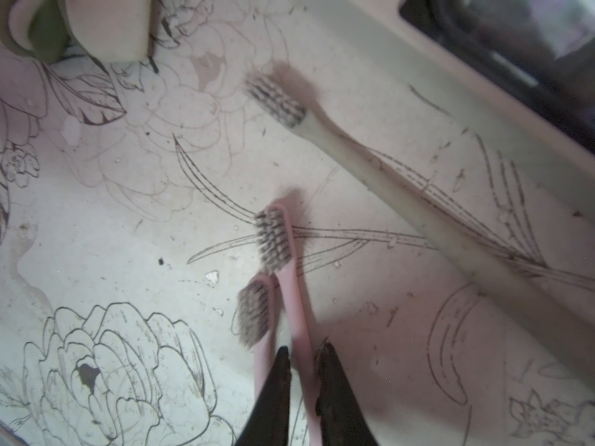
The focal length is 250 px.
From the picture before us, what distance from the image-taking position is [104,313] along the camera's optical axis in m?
0.12

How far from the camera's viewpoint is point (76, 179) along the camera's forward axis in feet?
0.38

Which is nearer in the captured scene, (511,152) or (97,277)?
(511,152)

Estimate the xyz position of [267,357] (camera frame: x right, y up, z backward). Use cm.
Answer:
(-1.2, -5.0, -10.2)

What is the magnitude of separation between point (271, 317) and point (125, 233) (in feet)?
0.24

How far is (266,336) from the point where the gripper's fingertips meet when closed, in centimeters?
1.8

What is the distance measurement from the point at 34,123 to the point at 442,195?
0.17m

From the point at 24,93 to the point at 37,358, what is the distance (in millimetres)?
129

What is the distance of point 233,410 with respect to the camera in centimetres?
11.3

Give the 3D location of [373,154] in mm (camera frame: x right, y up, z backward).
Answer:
(25, 21, -82)

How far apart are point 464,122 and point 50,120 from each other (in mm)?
167

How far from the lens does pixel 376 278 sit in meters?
0.09

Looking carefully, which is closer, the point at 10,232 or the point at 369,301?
the point at 369,301

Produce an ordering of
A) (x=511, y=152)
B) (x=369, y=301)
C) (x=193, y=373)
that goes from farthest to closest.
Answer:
1. (x=193, y=373)
2. (x=369, y=301)
3. (x=511, y=152)

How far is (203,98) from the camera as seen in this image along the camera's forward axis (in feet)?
0.31

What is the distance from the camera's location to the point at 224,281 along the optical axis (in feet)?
0.34

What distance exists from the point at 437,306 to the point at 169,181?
110mm

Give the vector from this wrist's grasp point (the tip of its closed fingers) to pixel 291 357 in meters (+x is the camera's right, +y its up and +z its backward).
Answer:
(-0.006, 0.000, -0.004)

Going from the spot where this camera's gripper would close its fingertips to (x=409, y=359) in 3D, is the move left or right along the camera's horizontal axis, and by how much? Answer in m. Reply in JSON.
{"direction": "right", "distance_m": 0.036}

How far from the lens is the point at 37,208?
0.13 m

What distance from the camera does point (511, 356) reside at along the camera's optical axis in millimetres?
80

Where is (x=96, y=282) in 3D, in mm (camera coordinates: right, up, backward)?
(-95, -26, -123)

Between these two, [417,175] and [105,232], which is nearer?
[417,175]

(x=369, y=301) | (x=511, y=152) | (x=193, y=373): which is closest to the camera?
(x=511, y=152)

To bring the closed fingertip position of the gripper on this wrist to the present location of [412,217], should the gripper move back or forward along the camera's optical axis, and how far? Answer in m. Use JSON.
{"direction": "back", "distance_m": 0.018}

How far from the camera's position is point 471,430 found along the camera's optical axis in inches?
3.42

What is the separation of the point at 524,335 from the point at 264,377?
93mm
